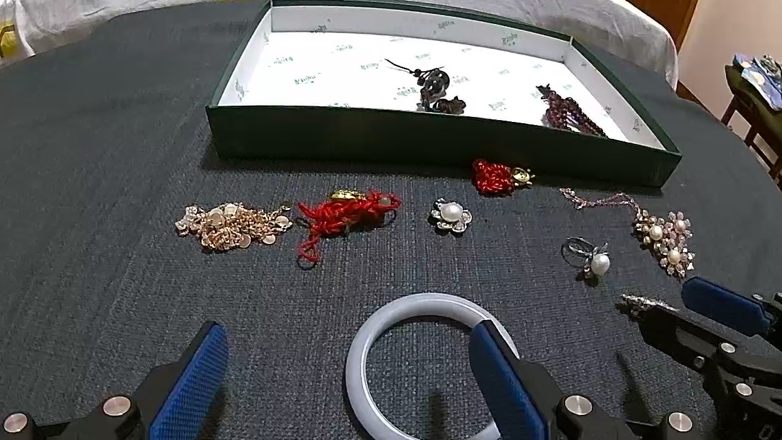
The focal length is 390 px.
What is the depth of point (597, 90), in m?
0.307
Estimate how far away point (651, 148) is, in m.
0.203
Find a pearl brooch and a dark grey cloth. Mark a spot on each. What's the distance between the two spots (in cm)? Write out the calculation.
Pearl brooch: at (448, 215), depth ≈ 18.8 cm
Dark grey cloth: at (19, 268), depth ≈ 15.3 cm
Offset across the image ≈ 23.0 cm
Depth offset = 18.8 − 15.3 = 3.5 cm
Distance = √(offset across the image² + depth offset²) = √(23.0² + 3.5²) = 23.3 cm
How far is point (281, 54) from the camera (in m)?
0.308
